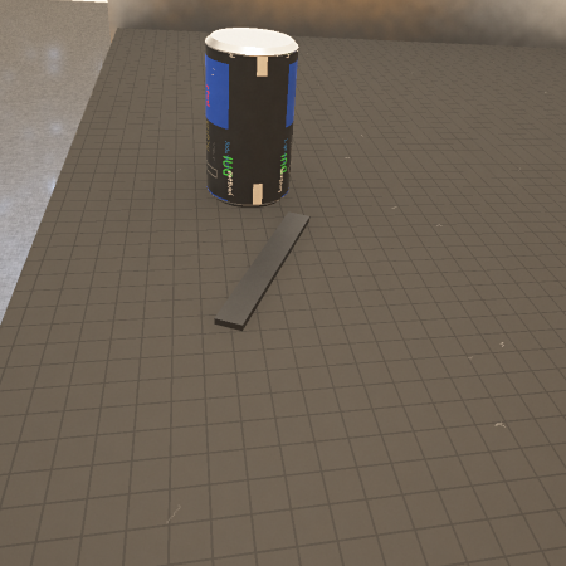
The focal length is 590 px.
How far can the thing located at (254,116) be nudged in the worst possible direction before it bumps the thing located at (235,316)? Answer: around 1.8 centimetres
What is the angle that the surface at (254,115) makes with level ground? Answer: around 90°
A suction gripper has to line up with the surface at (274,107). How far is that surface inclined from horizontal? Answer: around 90°
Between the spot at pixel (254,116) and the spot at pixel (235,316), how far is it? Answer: around 15.2 centimetres
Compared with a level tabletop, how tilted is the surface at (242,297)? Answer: around 0°
